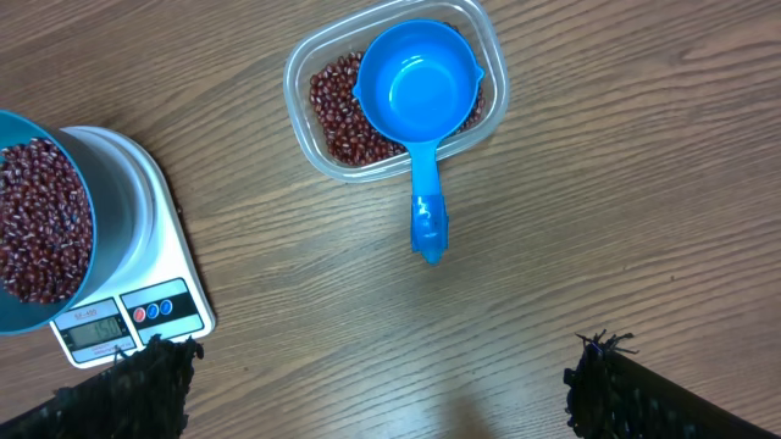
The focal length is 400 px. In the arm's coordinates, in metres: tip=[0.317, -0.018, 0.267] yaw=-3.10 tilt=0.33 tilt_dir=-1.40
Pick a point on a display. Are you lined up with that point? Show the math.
Display: at (99, 331)
Where the gripper would land: (401, 226)
Offset right in the image ~ -0.293 m
Offset up in the image ~ -0.104 m
Image right, in the arm's axes = (cos(yaw), sin(yaw)) = (cos(-3.10), sin(-3.10)) = (-0.999, -0.042)
Image up, in the arm's axes = (-sin(yaw), cos(yaw)) = (0.042, -0.999)
Move = offset right * image right + offset up * image up = -0.293 * (-0.999, -0.042) + (-0.104) * (0.042, -0.999) = (0.288, 0.116) m
Goal = tip + move = (0.317, -0.018) + (0.288, 0.116) = (0.605, 0.098) m
Length of the move = sqrt(0.288**2 + 0.116**2) = 0.310 m
Lined up (within 0.02 m)? 0.310 >= 0.02, so no
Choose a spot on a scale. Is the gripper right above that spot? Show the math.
Scale: at (150, 303)
Where the gripper would land: (401, 226)
Offset right in the image ~ -0.237 m
Offset up in the image ~ -0.073 m
Image right, in the arm's axes = (cos(yaw), sin(yaw)) = (cos(-3.10), sin(-3.10)) = (-0.999, -0.042)
Image up, in the arm's axes = (-sin(yaw), cos(yaw)) = (0.042, -0.999)
Move = offset right * image right + offset up * image up = -0.237 * (-0.999, -0.042) + (-0.073) * (0.042, -0.999) = (0.234, 0.083) m
Goal = tip + move = (0.317, -0.018) + (0.234, 0.083) = (0.551, 0.065) m
Length of the move = sqrt(0.234**2 + 0.083**2) = 0.248 m
Lined up (within 0.02 m)? 0.248 >= 0.02, so no
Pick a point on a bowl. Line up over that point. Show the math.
Bowl: at (345, 37)
Where the gripper would land: (401, 226)
Offset right in the image ~ -0.042 m
Offset up in the image ~ 0.150 m
Image right, in the arm's axes = (cos(yaw), sin(yaw)) = (cos(-3.10), sin(-3.10)) = (-0.999, -0.042)
Image up, in the arm's axes = (-sin(yaw), cos(yaw)) = (0.042, -0.999)
Move = offset right * image right + offset up * image up = -0.042 * (-0.999, -0.042) + 0.150 * (0.042, -0.999) = (0.048, -0.148) m
Goal = tip + move = (0.317, -0.018) + (0.048, -0.148) = (0.365, -0.166) m
Length of the move = sqrt(0.048**2 + (-0.148)**2) = 0.156 m
Lined up already (within 0.02 m)? 0.156 >= 0.02, so no
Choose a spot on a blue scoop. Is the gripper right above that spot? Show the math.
Blue scoop: at (421, 72)
Where the gripper would land: (401, 226)
Offset right in the image ~ 0.015 m
Offset up in the image ~ 0.130 m
Image right, in the arm's axes = (cos(yaw), sin(yaw)) = (cos(-3.10), sin(-3.10)) = (-0.999, -0.042)
Image up, in the arm's axes = (-sin(yaw), cos(yaw)) = (0.042, -0.999)
Move = offset right * image right + offset up * image up = 0.015 * (-0.999, -0.042) + 0.130 * (0.042, -0.999) = (-0.010, -0.131) m
Goal = tip + move = (0.317, -0.018) + (-0.010, -0.131) = (0.307, -0.149) m
Length of the move = sqrt((-0.010)**2 + (-0.131)**2) = 0.131 m
Lined up (within 0.02 m)? 0.131 >= 0.02, so no
